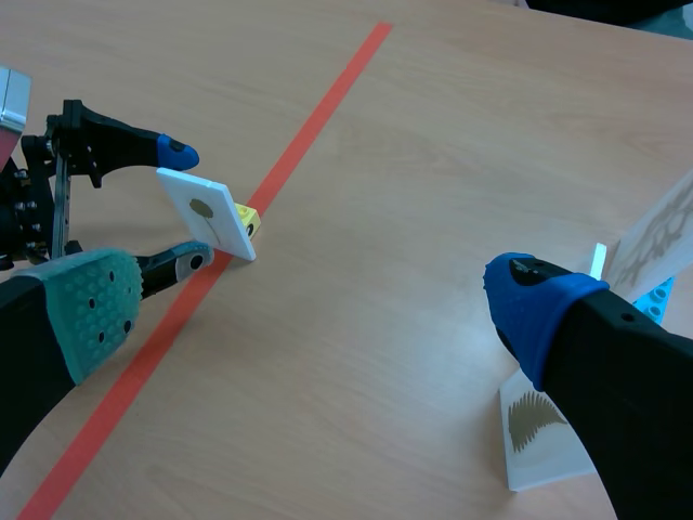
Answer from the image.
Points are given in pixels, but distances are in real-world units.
Point (443,410) and point (463,459): distance?
3.4 centimetres.
Point (249,317) or point (30,150): which one is nearer the camera?
Point (30,150).
whats closer to the camera point (463,459) or point (614,249)
Point (463,459).
How far do you reckon point (614,249) is from point (316,491)?
30.2 centimetres.
Between point (249,317) and point (30,150), how far is it?
18.1 centimetres.
How far does the camera sit from point (443,410)?
29.6 centimetres.
What's the distance from my viewpoint to point (316,491)?
27.3 centimetres.
